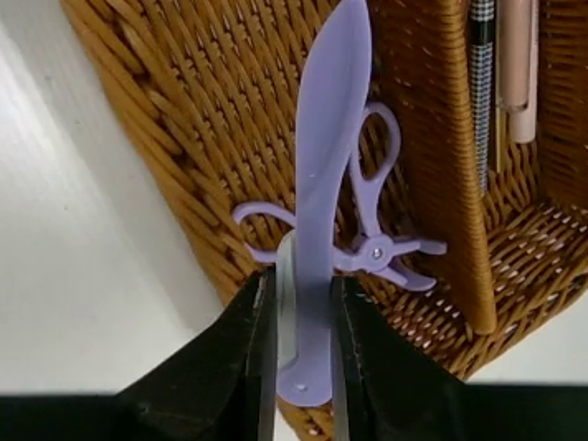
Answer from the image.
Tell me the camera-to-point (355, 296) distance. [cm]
12.3 cm
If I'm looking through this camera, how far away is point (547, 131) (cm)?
32.6 cm
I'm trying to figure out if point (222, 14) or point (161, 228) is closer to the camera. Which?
Point (222, 14)
